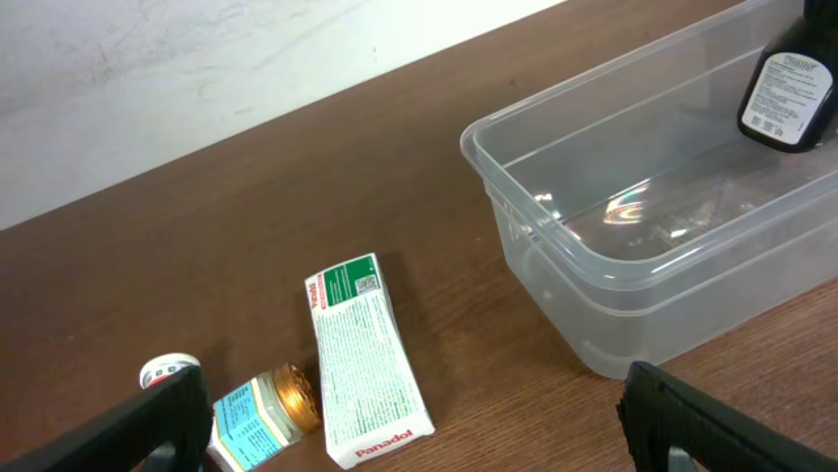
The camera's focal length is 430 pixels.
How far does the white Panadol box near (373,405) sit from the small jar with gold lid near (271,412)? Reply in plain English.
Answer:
They're about 2.0 in apart.
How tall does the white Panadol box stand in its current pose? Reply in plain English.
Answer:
Its top is 1.2 in up.
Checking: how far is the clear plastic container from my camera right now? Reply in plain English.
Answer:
It's about 11.8 in away.
